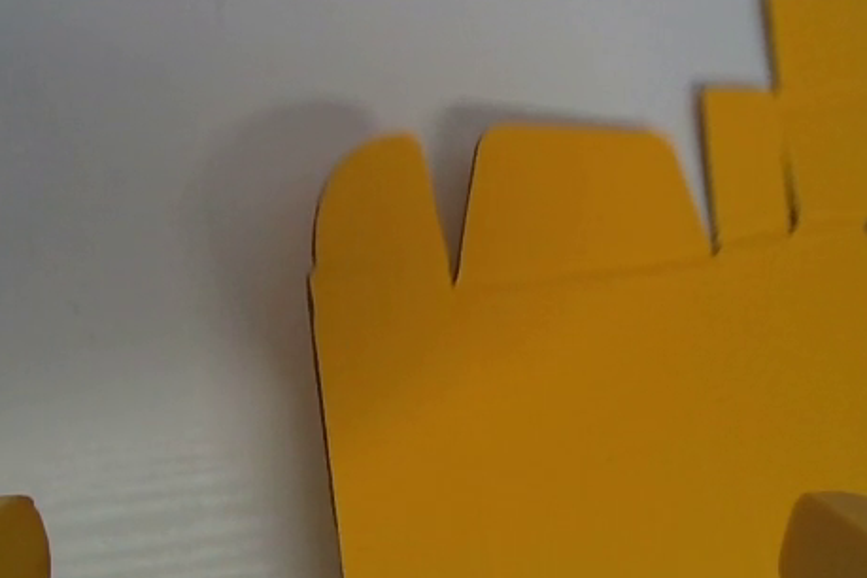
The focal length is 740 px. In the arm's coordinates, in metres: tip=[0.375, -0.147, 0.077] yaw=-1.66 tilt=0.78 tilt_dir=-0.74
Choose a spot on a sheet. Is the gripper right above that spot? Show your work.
Sheet: pixel (614, 410)
Spot straight below the gripper: (242, 465)
Offset right in the picture ≈ 0.101 m
Offset up in the picture ≈ 0.008 m
Picture right, in the arm's axes = (cos(yaw), sin(yaw)) = (cos(-1.66), sin(-1.66)) = (-0.089, -0.996)
Picture up, in the arm's axes = (-sin(yaw), cos(yaw)) = (0.996, -0.089)
Move = offset right × picture right + offset up × picture up = 0.101 × (-0.089, -0.996) + 0.008 × (0.996, -0.089) = (-0.001, -0.101) m
New position = tip + move = (0.375, -0.147) + (-0.001, -0.101) = (0.374, -0.248) m
Distance to move = √((-0.001)² + (-0.101)²) = 0.101 m
Lined up (within 0.02 m)? 0.101 ≥ 0.02, so no
